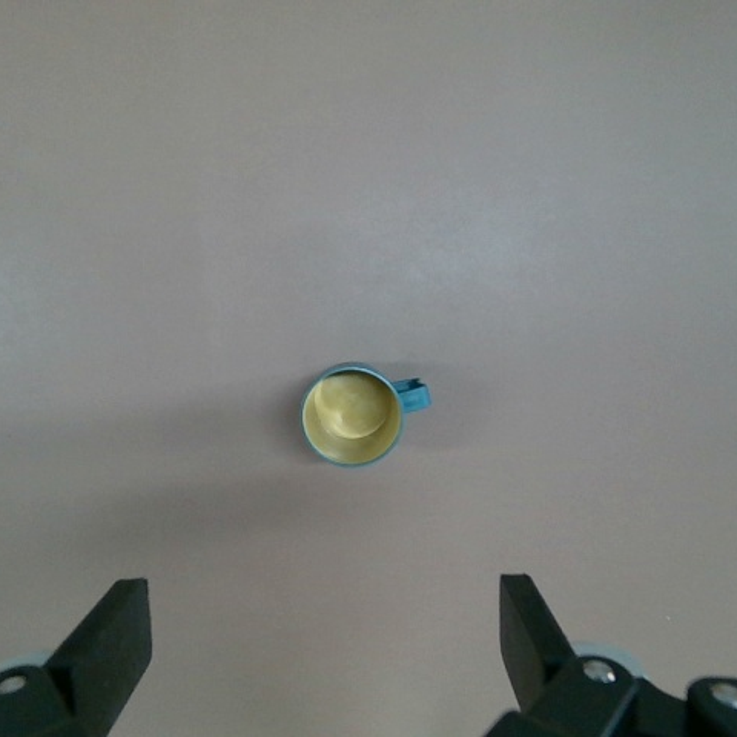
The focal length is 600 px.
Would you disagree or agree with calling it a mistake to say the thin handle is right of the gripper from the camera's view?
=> disagree
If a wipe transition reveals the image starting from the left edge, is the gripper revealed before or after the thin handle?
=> before
